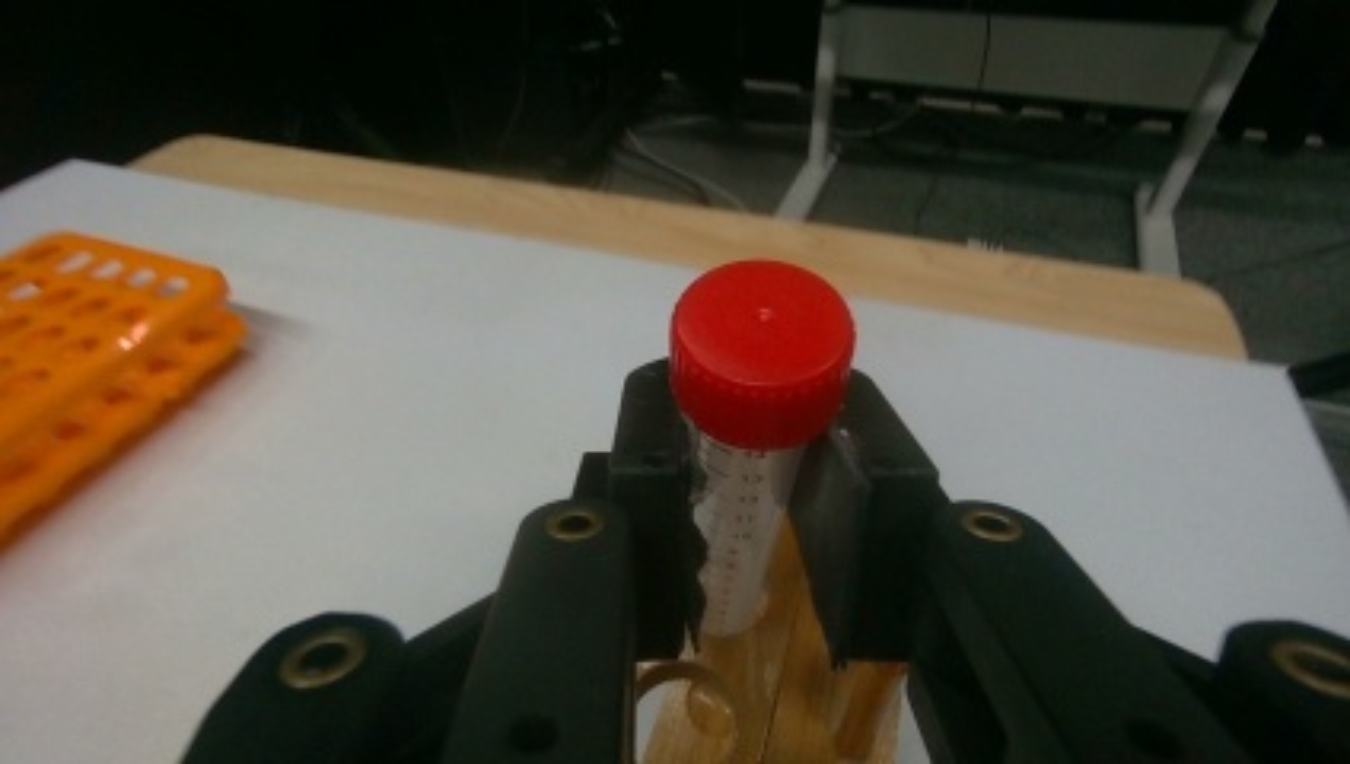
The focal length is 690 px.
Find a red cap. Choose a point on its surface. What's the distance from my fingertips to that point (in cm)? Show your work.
Where the fingertips would meet: pixel (728, 422), depth ≈ 11.2 cm
Red cap: pixel (762, 326), depth ≈ 7.7 cm
Ahead = object depth − fingertip depth = 7.7 − 11.2 = -3.5 cm
Right of the fingertips ≈ 0.1 cm
Down from the fingertips ≈ -1.3 cm
Straight-line distance = √(ahead² + right² + down²) = √((-3.5)² + 0.1² + (-1.3)²) = 3.7 cm
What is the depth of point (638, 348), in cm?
34.6
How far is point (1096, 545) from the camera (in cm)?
25.4
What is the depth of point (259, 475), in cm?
29.7
